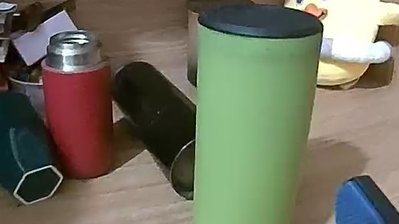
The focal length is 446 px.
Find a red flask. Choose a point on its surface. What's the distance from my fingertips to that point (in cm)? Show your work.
Where the fingertips would meet: at (152, 171), depth ≈ 13.1 cm
Red flask: at (79, 105), depth ≈ 37.1 cm
Ahead = object depth - fingertip depth = 37.1 - 13.1 = 24.0 cm
Right of the fingertips ≈ -6.2 cm
Down from the fingertips ≈ 0.7 cm
Distance = √(ahead² + right² + down²) = √(24.0² + (-6.2)² + 0.7²) = 24.8 cm
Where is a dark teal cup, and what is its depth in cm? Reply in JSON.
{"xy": [10, 152], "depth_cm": 34.8}
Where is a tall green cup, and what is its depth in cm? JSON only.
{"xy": [253, 148], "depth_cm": 21.7}
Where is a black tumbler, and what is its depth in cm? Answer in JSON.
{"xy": [158, 120], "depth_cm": 39.6}
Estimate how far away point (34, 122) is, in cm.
37.5
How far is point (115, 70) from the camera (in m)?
0.62
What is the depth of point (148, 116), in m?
0.41
